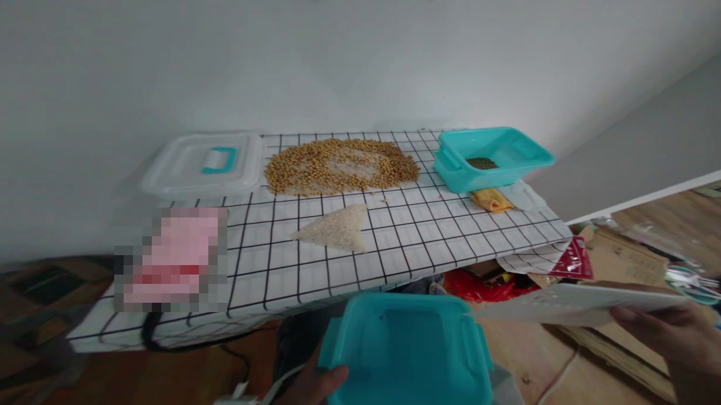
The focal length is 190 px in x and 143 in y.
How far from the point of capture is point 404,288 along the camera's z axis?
42.9 centimetres

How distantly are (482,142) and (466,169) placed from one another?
0.604 feet

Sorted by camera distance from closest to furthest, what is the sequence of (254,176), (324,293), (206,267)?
(324,293)
(206,267)
(254,176)

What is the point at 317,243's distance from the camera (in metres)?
0.301

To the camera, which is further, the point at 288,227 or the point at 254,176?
the point at 254,176

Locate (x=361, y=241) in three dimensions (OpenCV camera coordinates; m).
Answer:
(0.004, 0.082, 0.299)

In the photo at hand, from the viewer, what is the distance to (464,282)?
31.71 inches

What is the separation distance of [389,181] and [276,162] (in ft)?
0.736

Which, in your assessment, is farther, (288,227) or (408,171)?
(408,171)

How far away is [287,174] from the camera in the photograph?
14.75 inches

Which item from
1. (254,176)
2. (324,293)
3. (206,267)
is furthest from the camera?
(254,176)

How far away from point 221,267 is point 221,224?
82 millimetres

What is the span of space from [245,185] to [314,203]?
12.1 cm

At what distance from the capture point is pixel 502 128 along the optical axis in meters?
0.343

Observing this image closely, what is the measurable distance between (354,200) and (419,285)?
1.062 feet

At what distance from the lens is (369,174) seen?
14.61 inches

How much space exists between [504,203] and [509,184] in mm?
85

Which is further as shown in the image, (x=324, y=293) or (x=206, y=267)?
(x=206, y=267)

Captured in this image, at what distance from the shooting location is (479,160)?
1.327ft

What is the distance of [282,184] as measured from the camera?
1.217ft

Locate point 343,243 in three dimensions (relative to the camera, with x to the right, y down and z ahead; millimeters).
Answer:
(-24, 83, 296)

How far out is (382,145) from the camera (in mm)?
442

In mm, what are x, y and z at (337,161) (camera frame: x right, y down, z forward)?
(-41, -104, 371)
